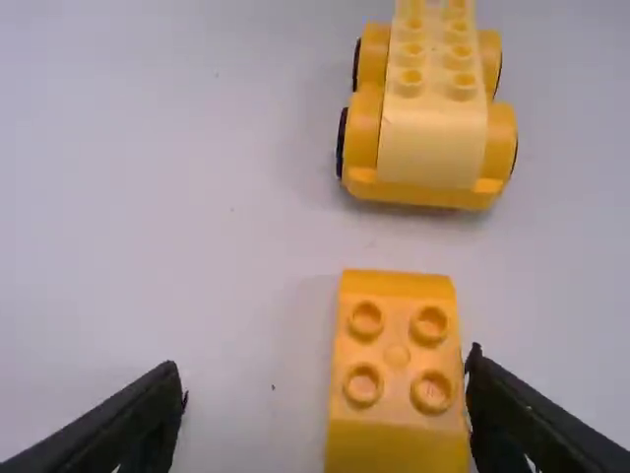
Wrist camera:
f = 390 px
The distance from the gripper fingertips to the studded yellow block @ (397, 421) is what?
Options: 2.0 cm | 4.1 cm | 0.9 cm | 8.7 cm
2.0 cm

